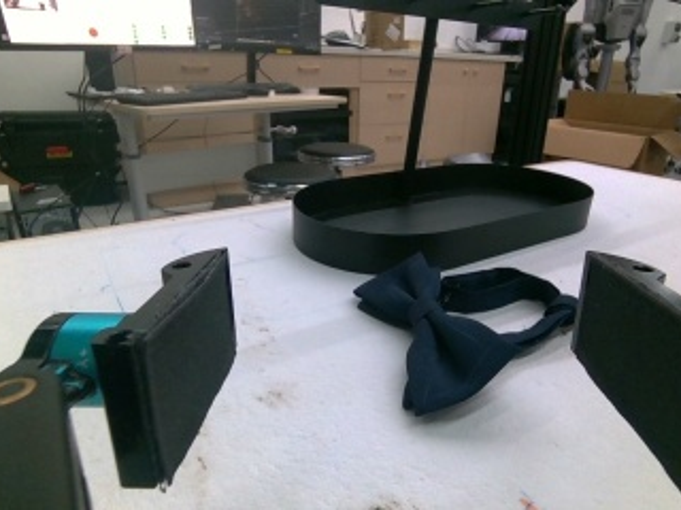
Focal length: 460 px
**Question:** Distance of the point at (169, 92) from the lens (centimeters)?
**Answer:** about 154.8 cm

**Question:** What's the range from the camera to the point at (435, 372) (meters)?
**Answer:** about 0.193 m

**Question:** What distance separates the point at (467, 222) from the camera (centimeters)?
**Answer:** about 42.3 cm

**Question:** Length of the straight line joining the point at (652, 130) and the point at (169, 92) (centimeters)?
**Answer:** about 198.5 cm

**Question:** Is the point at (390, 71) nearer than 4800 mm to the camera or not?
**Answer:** yes

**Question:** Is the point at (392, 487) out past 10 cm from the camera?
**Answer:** yes

